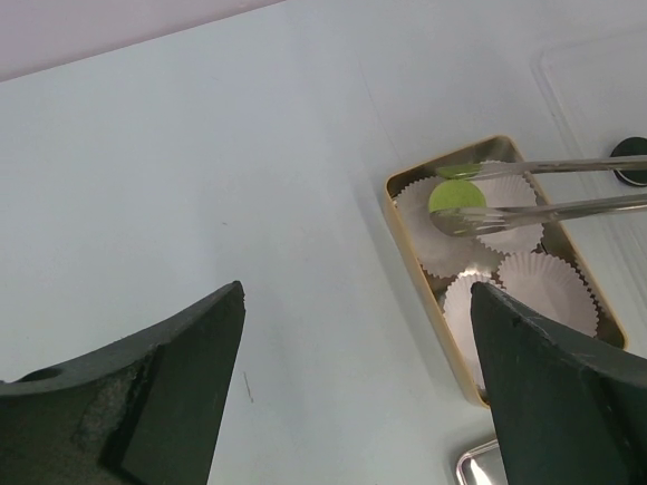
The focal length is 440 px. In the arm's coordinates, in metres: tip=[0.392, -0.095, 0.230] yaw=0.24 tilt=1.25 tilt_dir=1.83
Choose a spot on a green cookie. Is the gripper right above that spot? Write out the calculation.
Green cookie: pixel (452, 194)
Spot straight below the gripper: (375, 362)
Gap right in the picture: about 0.068 m
Gap up in the picture: about 0.130 m
Picture right, in the arm's axes = (cos(yaw), sin(yaw)) = (cos(0.24), sin(0.24)) = (0.971, 0.238)
Picture up, in the arm's axes = (-sin(yaw), cos(yaw)) = (-0.238, 0.971)
Move = gap right * picture right + gap up * picture up = 0.068 * (0.971, 0.238) + 0.130 * (-0.238, 0.971) = (0.035, 0.142) m
Goal = tip + move = (0.392, -0.095) + (0.035, 0.142) = (0.427, 0.047) m
Length of the move = sqrt(0.035^2 + 0.142^2) = 0.146 m
Lined up (within 0.02 m)? 0.146 >= 0.02, so no
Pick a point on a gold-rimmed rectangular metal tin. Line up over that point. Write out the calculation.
Gold-rimmed rectangular metal tin: pixel (499, 147)
Spot straight below the gripper: (375, 362)
Gap right in the picture: about 0.109 m
Gap up in the picture: about 0.168 m
Picture right, in the arm's axes = (cos(yaw), sin(yaw)) = (cos(0.24), sin(0.24)) = (0.971, 0.238)
Picture up, in the arm's axes = (-sin(yaw), cos(yaw)) = (-0.238, 0.971)
Move = gap right * picture right + gap up * picture up = 0.109 * (0.971, 0.238) + 0.168 * (-0.238, 0.971) = (0.066, 0.189) m
Goal = tip + move = (0.392, -0.095) + (0.066, 0.189) = (0.458, 0.094) m
Length of the move = sqrt(0.066^2 + 0.189^2) = 0.200 m
Already lined up (within 0.02 m)? 0.200 >= 0.02, so no
